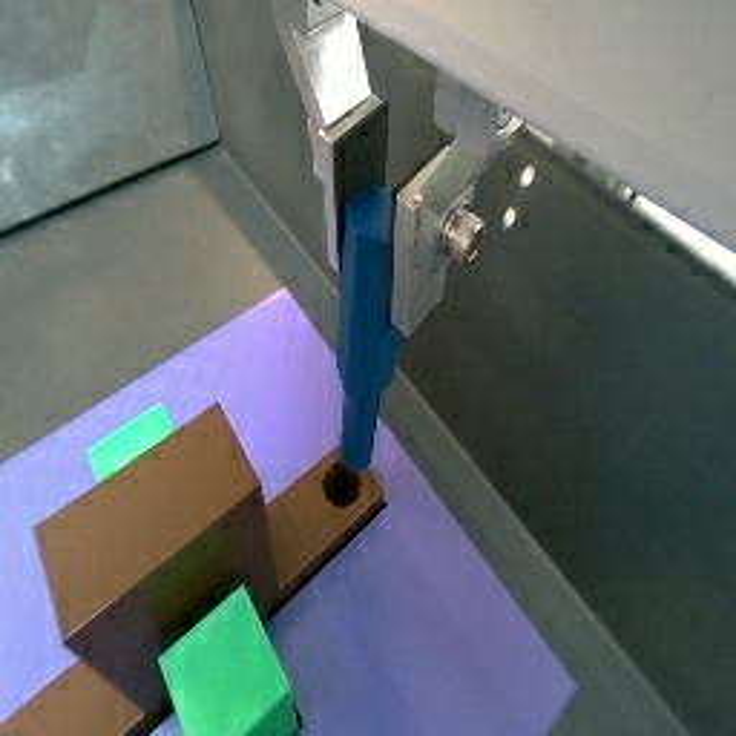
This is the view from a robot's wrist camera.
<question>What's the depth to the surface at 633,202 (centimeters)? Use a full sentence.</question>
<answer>From the lens, the surface at 633,202 is about 20.6 cm away.</answer>
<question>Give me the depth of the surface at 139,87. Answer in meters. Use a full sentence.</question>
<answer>In this image, the depth of the surface at 139,87 is roughly 0.435 m.</answer>
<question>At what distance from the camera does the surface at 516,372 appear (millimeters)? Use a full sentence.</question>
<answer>The estimated depth of the surface at 516,372 from the camera is 268 mm.</answer>
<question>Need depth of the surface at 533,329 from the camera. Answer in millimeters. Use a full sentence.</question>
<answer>Seen from the camera, the surface at 533,329 lies at a depth of 255 mm.</answer>
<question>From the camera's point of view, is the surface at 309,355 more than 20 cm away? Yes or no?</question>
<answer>yes</answer>
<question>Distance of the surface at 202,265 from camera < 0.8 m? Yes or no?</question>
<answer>yes</answer>
